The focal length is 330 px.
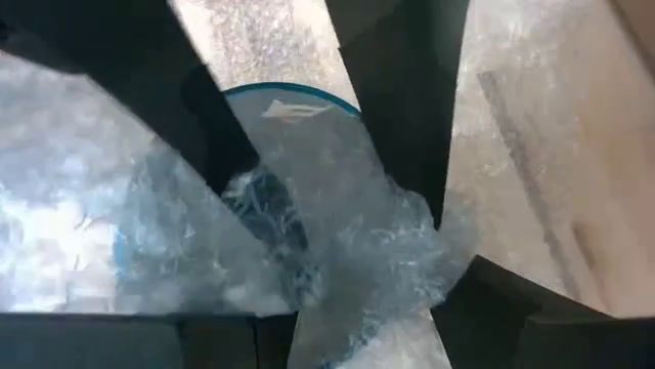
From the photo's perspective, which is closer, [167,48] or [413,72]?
[167,48]

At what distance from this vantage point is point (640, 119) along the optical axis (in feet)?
0.612

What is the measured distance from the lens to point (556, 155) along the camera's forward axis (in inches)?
7.41

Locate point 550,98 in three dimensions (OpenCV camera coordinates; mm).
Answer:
(132, -52, 196)

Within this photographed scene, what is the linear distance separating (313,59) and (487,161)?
0.420ft

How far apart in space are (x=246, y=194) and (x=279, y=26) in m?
0.192

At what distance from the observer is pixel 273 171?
0.080 m

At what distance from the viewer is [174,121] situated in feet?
0.211

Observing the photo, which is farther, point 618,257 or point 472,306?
point 618,257

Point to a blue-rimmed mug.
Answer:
[292,97]

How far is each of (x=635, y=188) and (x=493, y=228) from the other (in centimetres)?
7.8

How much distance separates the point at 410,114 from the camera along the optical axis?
8.1 centimetres

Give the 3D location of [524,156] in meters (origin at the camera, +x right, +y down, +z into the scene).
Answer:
(0.113, -0.017, 0.190)

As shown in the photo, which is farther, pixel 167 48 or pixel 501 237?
pixel 501 237

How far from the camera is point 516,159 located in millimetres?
191

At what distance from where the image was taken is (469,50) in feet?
0.689

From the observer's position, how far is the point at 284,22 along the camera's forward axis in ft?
0.764

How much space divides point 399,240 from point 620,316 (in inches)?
6.34
